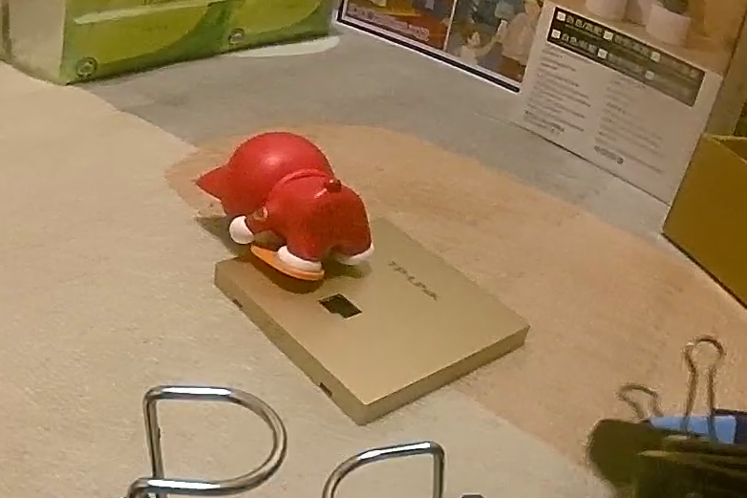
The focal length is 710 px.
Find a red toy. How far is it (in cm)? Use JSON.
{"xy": [281, 192], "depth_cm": 25.4}
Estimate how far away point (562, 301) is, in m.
0.294
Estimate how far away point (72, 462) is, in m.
0.189
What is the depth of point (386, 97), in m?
0.458
